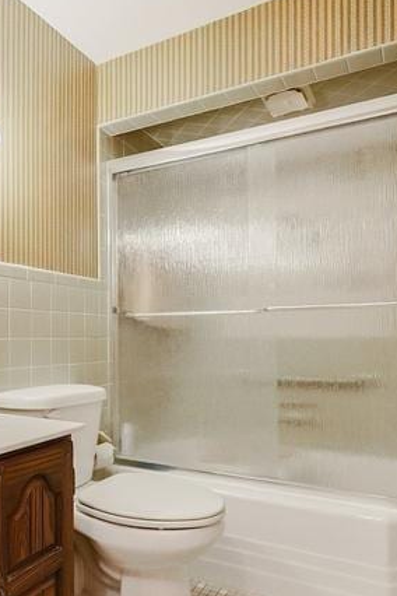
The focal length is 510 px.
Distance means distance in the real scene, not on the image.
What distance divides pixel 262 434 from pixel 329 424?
280mm

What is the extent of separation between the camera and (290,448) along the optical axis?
2123mm

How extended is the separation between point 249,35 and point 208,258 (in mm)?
913

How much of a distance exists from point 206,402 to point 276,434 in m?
0.34

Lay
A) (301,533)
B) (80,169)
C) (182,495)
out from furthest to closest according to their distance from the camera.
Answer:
(80,169)
(301,533)
(182,495)

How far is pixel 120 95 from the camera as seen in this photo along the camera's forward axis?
8.10ft

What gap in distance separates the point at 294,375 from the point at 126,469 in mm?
921

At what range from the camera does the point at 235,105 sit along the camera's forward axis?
2578 mm

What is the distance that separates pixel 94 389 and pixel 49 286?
500mm

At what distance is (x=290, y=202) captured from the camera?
2223 mm

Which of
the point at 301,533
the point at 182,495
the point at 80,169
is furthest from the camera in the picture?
the point at 80,169

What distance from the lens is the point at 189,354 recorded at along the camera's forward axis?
237 centimetres

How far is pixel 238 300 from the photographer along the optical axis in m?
2.27

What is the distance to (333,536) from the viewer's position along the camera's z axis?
186 centimetres

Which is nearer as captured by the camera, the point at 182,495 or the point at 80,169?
the point at 182,495

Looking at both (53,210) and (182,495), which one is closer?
(182,495)

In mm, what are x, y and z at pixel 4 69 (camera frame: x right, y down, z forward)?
(-740, -862, 1933)

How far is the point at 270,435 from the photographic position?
2165 millimetres

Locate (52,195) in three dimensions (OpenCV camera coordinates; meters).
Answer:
(-0.63, -0.43, 2.15)

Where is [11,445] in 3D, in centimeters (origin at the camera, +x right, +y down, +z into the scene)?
(-41, 32, 105)

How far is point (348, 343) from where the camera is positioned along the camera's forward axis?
208cm

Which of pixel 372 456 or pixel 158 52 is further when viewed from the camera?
pixel 158 52

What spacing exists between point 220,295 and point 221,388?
1.36 feet
